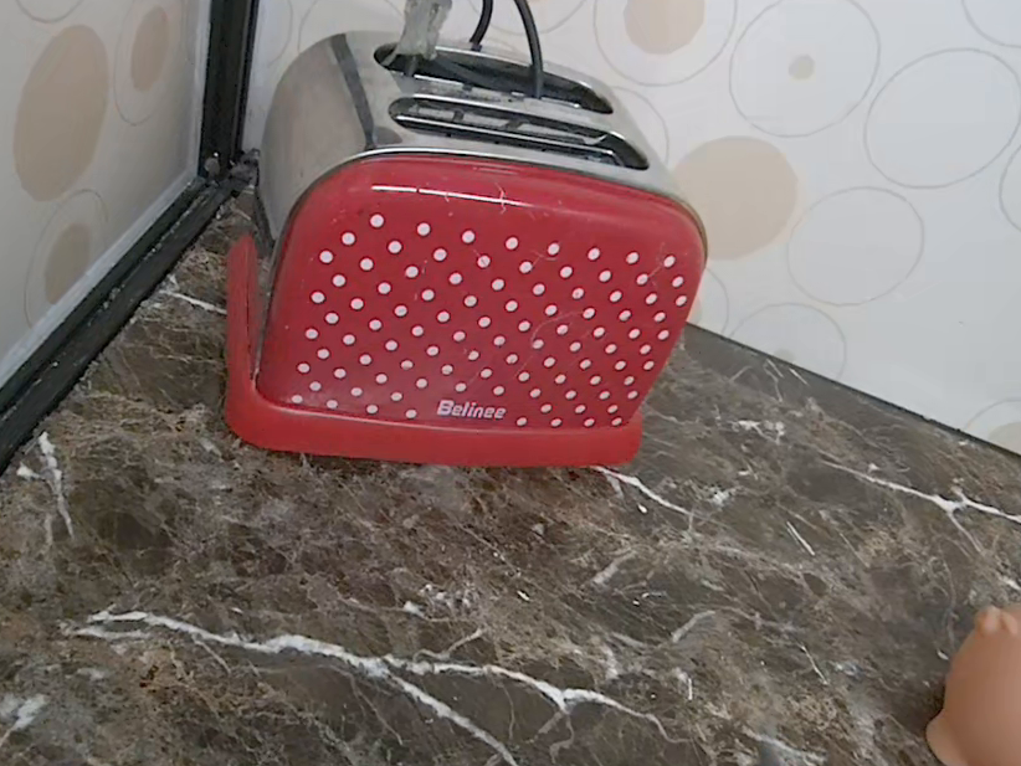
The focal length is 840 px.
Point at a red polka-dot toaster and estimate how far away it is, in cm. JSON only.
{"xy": [466, 286], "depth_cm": 44.1}
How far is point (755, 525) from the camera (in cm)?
57.4
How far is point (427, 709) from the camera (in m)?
0.420
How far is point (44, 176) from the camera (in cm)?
53.0
